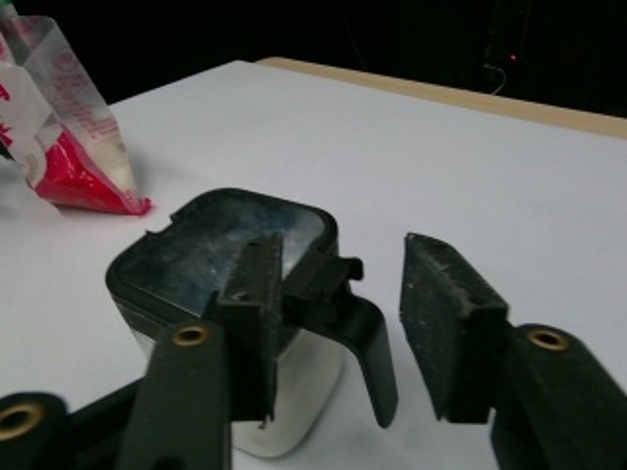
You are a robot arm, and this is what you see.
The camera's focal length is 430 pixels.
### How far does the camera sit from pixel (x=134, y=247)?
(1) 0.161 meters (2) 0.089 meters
(1)

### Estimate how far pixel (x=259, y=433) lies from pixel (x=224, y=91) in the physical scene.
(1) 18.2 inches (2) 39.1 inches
(1)

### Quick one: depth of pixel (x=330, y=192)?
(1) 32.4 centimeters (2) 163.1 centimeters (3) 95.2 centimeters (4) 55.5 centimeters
(1)

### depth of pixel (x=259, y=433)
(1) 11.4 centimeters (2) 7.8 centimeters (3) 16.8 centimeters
(3)

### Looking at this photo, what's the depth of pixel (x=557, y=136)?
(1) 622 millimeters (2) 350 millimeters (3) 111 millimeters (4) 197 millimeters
(2)

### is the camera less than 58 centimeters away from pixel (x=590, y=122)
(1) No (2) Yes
(2)

